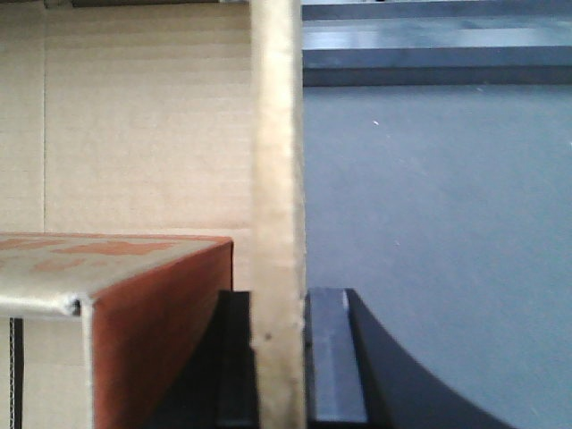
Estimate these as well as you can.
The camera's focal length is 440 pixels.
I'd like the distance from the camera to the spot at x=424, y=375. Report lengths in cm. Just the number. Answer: 8
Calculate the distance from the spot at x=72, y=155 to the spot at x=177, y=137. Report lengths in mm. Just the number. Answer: 64
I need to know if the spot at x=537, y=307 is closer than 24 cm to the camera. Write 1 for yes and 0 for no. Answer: 0
